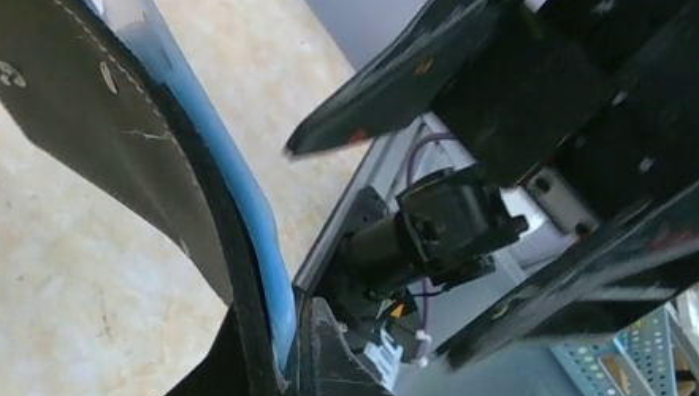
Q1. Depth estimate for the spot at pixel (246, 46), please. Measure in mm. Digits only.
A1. 634

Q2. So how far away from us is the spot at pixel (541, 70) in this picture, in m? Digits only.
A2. 0.222

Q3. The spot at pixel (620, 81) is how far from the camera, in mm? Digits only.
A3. 211

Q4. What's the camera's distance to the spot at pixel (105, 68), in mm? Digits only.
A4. 114

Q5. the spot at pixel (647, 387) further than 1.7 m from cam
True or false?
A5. False.

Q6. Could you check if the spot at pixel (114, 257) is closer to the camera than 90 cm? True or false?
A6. True.

